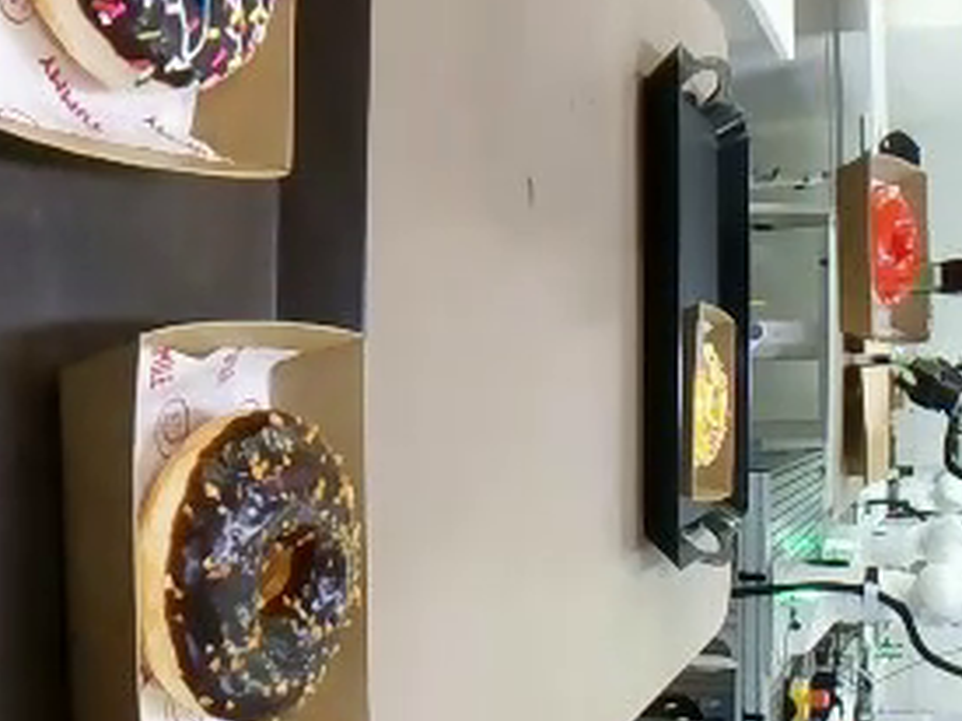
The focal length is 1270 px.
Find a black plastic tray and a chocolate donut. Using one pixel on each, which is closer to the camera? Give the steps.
Black plastic tray: pixel (680, 246), depth ~ 98.1 cm
Chocolate donut: pixel (253, 512), depth ~ 34.8 cm
Compare the depths: 34.8 < 98.1
Closer: chocolate donut
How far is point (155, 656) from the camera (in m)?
0.331
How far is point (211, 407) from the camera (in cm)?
37.3
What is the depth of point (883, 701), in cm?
341.1
